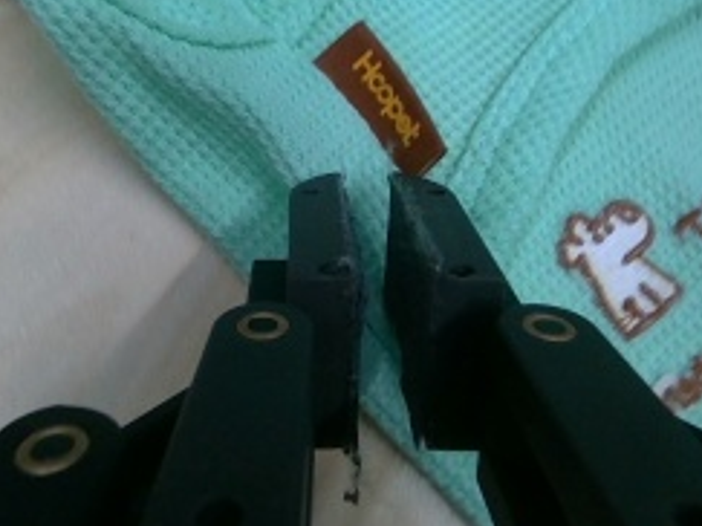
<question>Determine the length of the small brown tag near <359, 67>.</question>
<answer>Estimated 27mm.</answer>
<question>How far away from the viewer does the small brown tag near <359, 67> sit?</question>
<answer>Close to 107mm.</answer>
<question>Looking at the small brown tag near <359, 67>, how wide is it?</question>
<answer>My estimate is 10mm.</answer>
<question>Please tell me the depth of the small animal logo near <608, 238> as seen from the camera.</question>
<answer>Approximately 101mm.</answer>
